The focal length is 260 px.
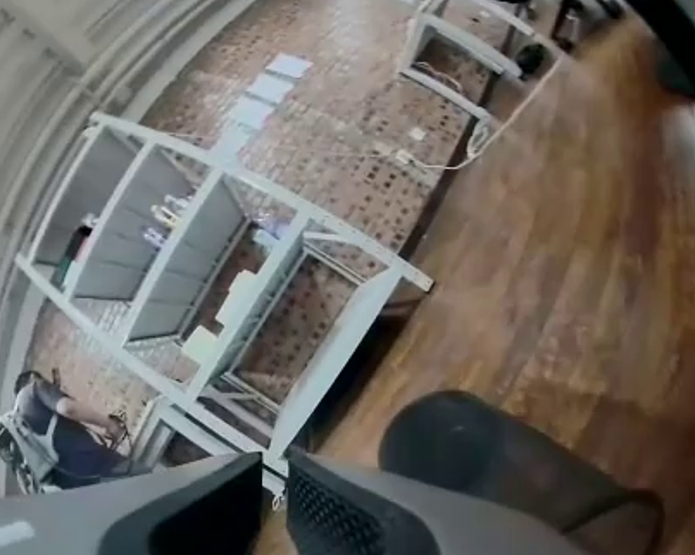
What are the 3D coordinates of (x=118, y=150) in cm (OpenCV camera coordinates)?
(-123.3, -81.1, 110.3)

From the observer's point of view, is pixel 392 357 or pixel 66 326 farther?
pixel 66 326

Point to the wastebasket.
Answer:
[514,474]

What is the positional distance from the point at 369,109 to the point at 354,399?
1.802 m

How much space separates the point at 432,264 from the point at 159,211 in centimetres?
122.3

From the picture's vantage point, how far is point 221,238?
136.3 centimetres

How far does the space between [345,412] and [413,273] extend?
60.8cm

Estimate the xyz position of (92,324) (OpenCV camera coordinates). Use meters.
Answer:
(-1.098, 0.161, 0.783)

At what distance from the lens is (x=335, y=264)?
1514 millimetres

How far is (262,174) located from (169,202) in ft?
2.313

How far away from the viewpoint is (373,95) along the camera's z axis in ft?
5.785

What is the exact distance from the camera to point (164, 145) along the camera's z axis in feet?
3.128

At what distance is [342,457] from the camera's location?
72.8 centimetres

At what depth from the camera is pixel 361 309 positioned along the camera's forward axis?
104.1 centimetres

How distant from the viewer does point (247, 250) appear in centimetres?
151.9

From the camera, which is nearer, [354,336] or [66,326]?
[354,336]

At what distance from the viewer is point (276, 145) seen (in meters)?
1.631

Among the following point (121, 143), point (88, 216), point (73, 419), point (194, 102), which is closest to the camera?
point (73, 419)
